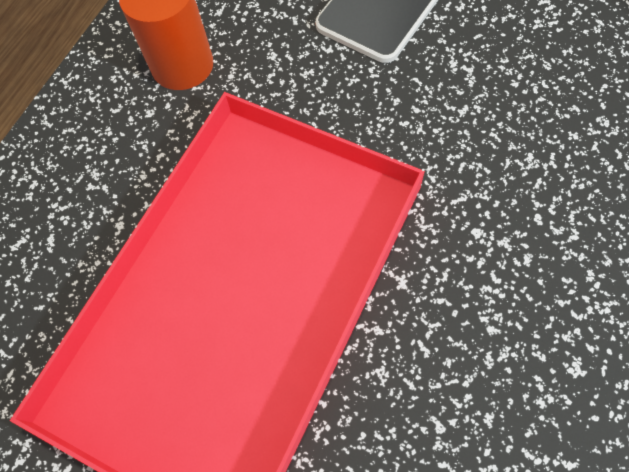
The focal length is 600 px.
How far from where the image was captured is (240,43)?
0.485 m

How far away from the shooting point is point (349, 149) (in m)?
0.422

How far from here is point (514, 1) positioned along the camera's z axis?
0.489m

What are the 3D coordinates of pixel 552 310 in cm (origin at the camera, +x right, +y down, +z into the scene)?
(15.4, 4.8, 38.9)

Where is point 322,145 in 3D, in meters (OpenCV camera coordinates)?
(0.006, -0.065, 0.435)

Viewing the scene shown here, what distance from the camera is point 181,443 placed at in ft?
1.198

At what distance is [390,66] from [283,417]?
27.4cm

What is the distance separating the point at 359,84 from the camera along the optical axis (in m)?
0.464

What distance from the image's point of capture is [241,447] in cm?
36.3

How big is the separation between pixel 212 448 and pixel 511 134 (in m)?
0.298

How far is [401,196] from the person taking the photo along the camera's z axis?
422mm

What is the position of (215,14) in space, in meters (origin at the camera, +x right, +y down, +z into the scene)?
(-0.082, -0.183, 0.498)

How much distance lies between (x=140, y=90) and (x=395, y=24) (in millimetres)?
207

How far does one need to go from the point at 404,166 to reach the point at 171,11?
0.616 ft

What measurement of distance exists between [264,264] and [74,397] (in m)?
0.145

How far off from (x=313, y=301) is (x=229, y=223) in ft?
0.268

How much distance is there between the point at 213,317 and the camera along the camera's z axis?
0.395m

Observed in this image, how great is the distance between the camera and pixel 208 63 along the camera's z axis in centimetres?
46.7
